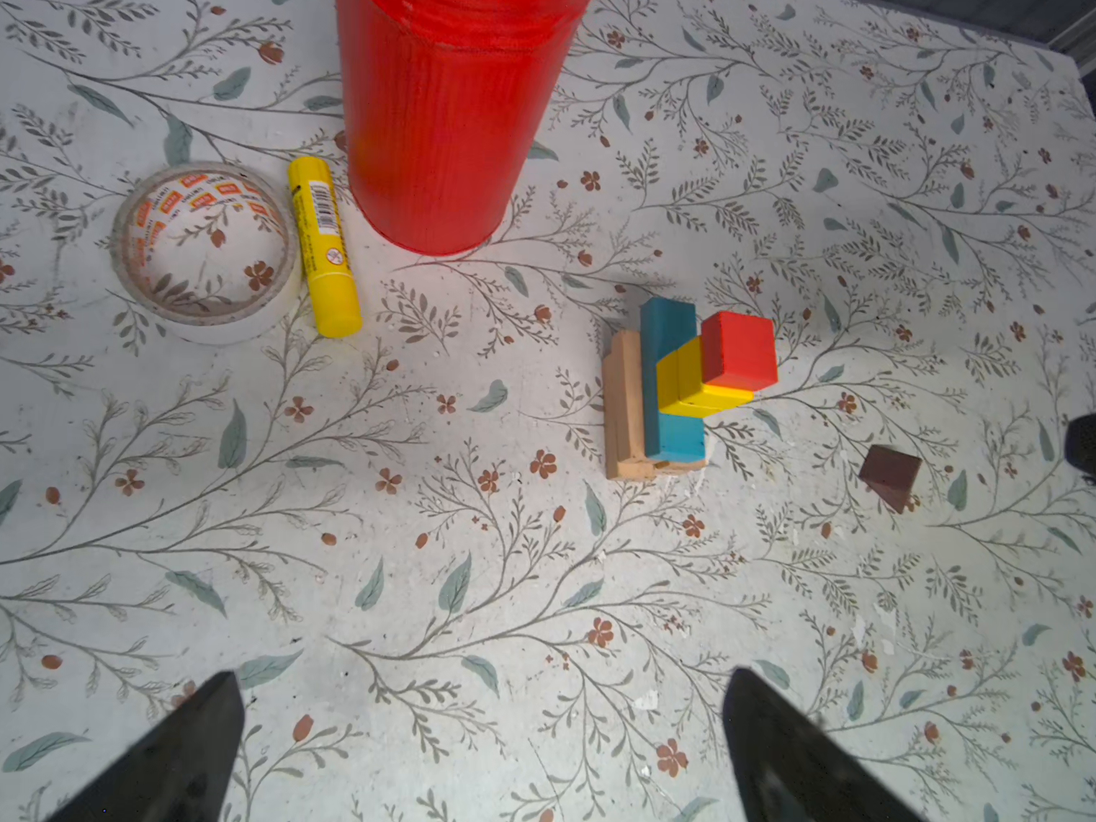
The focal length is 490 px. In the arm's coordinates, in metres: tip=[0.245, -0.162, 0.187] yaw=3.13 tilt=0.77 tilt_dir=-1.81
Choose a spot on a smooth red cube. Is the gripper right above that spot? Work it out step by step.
Smooth red cube: pixel (740, 351)
Going straight down, the gripper lands at: (406, 619)
Error right in the image ≈ 0.143 m
Error up in the image ≈ 0.114 m
Image right, in the arm's axes = (cos(yaw), sin(yaw)) = (cos(3.13), sin(3.13)) = (-1.000, 0.012)
Image up, in the arm's axes = (-sin(yaw), cos(yaw)) = (-0.012, -1.000)
Move = error right × image right + error up × image up = 0.143 × (-1.000, 0.012) + 0.114 × (-0.012, -1.000) = (-0.144, -0.112) m
New position = tip + move = (0.245, -0.162) + (-0.144, -0.112) = (0.101, -0.274) m
Length of the move = √((-0.144)² + (-0.112)²) = 0.182 m
Lined up (within 0.02 m)? 0.182 ≥ 0.02, so no
